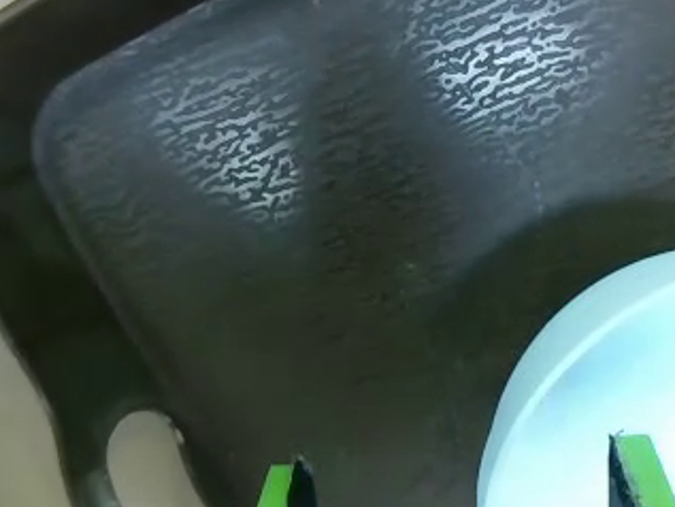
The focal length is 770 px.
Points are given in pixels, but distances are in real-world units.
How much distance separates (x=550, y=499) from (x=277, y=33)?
12.3cm

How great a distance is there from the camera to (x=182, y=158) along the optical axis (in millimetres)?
188

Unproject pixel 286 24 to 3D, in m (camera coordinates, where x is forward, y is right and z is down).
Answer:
(0.178, -0.013, -0.054)

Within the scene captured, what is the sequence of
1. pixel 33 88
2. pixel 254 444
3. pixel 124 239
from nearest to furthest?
pixel 33 88
pixel 124 239
pixel 254 444

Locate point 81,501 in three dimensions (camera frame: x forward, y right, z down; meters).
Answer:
(0.186, -0.067, 0.064)

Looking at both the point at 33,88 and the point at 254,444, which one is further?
the point at 254,444

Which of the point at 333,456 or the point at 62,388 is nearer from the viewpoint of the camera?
the point at 62,388

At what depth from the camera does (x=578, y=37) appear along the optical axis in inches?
7.05

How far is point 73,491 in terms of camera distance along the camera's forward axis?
18.5cm

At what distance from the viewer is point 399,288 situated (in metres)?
0.20

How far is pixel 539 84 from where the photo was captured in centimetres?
18.3

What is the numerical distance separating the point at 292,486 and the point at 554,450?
0.182 feet

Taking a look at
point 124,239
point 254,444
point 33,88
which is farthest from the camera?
point 254,444

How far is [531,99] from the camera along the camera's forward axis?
184 millimetres

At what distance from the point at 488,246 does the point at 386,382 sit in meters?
0.05

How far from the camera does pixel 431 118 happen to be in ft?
0.61

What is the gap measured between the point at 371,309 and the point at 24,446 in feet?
0.38

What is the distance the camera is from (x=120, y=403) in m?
0.20

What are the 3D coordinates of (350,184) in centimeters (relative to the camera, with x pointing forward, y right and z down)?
(19.1, 0.3, -1.7)

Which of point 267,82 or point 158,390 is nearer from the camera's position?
point 267,82

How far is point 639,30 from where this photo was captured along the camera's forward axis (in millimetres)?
178

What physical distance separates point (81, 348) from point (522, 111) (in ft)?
0.42

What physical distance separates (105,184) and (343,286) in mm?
66
